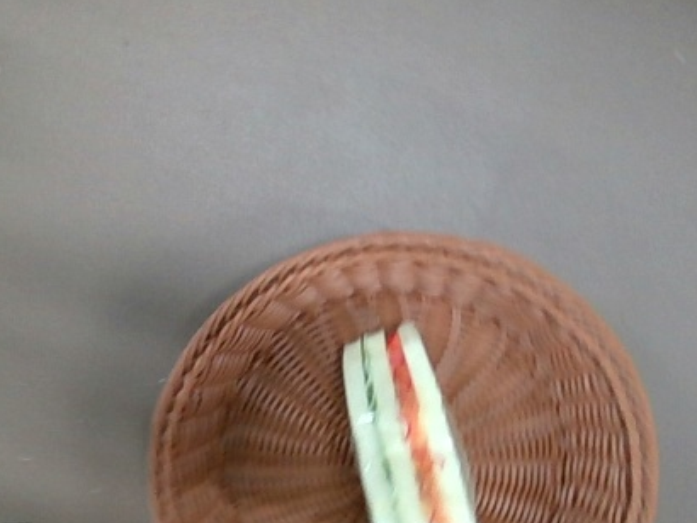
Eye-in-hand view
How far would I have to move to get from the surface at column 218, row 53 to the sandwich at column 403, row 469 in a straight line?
around 26.9 cm

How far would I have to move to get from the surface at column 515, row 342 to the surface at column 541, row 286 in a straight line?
around 5.8 cm

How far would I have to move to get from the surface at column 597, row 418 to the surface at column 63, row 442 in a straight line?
around 34.1 cm

